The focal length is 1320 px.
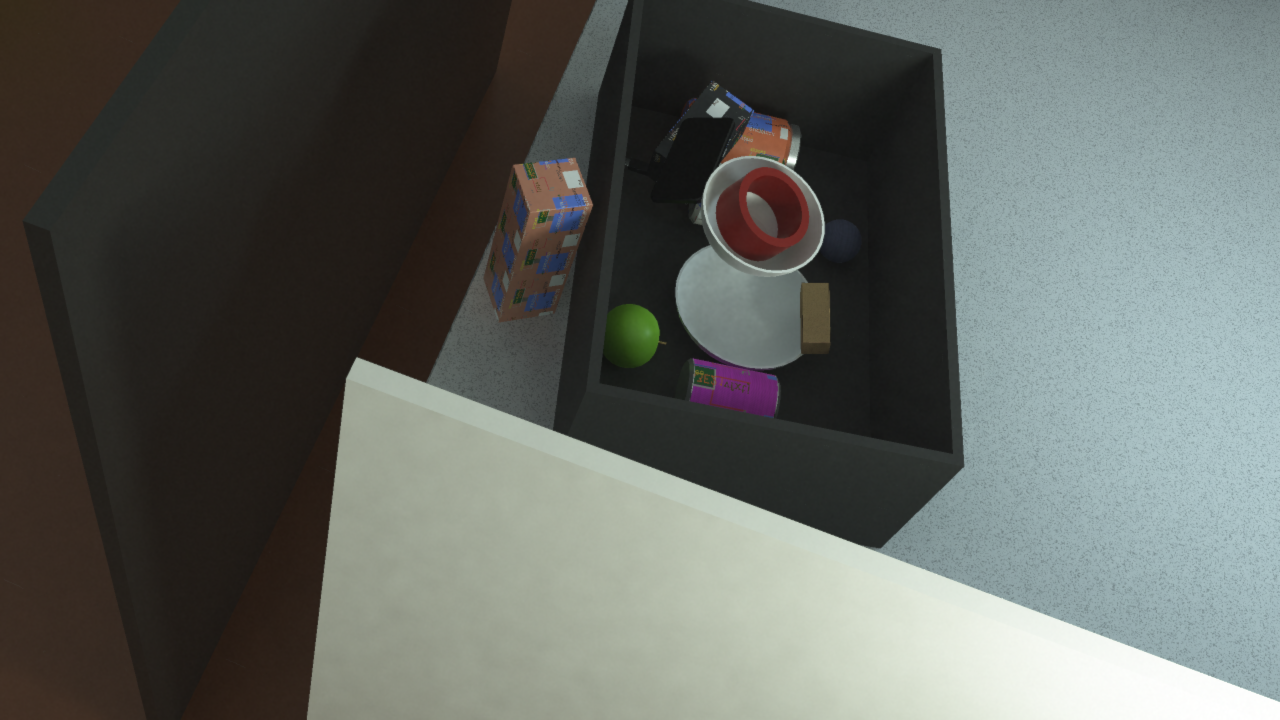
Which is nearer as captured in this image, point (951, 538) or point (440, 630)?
point (440, 630)

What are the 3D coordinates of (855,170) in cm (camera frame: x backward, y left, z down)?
(-183.6, -30.0, -26.4)

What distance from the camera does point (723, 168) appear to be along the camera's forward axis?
1.506 m

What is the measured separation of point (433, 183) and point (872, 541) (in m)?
1.461

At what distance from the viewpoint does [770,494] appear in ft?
4.749

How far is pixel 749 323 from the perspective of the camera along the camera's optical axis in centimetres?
165.2

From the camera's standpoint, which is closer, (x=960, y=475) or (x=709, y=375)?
(x=709, y=375)

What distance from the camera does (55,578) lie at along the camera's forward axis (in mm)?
2195

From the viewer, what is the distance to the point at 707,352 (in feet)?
5.157

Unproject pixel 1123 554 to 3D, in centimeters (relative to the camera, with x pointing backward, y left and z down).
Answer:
(-162.1, -59.4, 23.9)

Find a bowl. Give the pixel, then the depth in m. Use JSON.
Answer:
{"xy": [740, 312], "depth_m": 1.657}

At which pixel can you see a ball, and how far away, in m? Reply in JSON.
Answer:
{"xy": [840, 241], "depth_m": 1.697}

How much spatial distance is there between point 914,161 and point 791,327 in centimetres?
26.0

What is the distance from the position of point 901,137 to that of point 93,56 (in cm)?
183.3

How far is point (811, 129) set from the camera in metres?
1.805

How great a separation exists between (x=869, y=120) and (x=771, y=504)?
0.599 metres

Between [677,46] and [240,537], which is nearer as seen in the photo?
[677,46]

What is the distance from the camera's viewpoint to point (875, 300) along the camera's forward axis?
1.697 m

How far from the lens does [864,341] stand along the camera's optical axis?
1687mm
